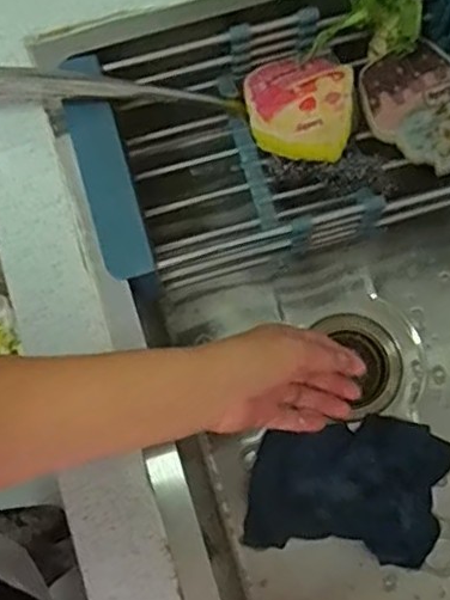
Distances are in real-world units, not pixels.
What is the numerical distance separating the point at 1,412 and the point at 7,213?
0.790 feet

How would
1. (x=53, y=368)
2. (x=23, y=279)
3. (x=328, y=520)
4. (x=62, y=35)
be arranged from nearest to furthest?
1. (x=53, y=368)
2. (x=23, y=279)
3. (x=62, y=35)
4. (x=328, y=520)

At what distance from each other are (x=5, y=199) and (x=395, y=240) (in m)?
0.479

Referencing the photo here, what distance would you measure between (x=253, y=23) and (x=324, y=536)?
0.479 meters

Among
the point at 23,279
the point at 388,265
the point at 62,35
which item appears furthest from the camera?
the point at 388,265

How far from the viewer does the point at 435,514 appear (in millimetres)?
668

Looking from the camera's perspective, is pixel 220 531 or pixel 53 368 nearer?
pixel 53 368

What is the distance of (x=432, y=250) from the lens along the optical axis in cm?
83.9

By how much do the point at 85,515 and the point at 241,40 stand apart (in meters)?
0.417

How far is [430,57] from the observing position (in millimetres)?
631

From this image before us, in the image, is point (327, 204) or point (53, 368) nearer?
point (53, 368)

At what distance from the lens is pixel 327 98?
1.951 ft

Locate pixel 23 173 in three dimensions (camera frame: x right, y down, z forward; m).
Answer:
(-0.161, -0.100, 0.566)

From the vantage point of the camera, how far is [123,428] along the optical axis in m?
0.402

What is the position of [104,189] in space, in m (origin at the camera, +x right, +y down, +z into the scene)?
(-0.098, -0.090, 0.578)

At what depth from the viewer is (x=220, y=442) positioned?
28.45 inches

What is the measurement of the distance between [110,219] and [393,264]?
410 mm

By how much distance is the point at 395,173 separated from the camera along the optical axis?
0.658 m

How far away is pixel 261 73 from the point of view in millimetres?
633

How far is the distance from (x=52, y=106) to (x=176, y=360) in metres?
0.278

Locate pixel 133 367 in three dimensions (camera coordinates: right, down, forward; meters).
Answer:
(-0.053, 0.039, 0.402)

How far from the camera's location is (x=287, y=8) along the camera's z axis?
608 millimetres
